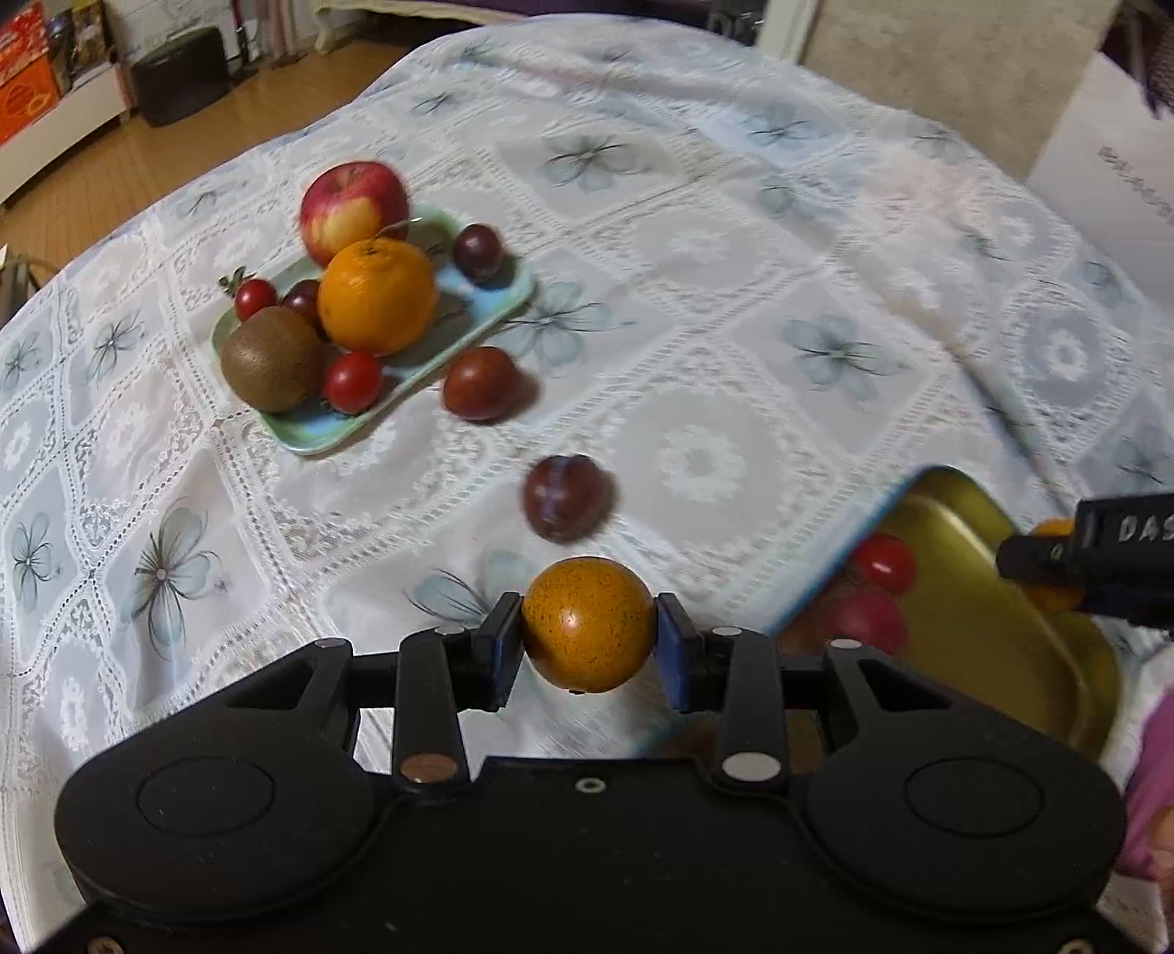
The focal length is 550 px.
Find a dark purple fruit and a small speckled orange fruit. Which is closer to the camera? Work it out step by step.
Dark purple fruit: at (567, 496), depth ≈ 23.9 cm
Small speckled orange fruit: at (588, 624), depth ≈ 13.2 cm
Depths: 13.2 < 23.9
Closer to the camera: small speckled orange fruit
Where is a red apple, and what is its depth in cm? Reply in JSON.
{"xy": [353, 206], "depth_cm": 26.9}
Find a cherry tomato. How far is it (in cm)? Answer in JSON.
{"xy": [885, 562], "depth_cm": 23.2}
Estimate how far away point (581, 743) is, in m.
0.206
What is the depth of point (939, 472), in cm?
25.8
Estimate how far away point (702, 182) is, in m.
0.400
